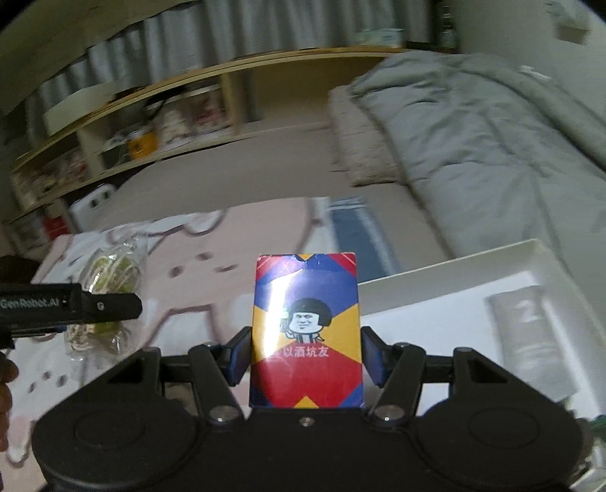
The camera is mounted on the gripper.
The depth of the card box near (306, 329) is 5.2 in.
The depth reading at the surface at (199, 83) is 33.7 in.
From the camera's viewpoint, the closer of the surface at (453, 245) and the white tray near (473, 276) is the white tray near (473, 276).
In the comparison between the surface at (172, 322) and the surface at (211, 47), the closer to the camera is the surface at (172, 322).
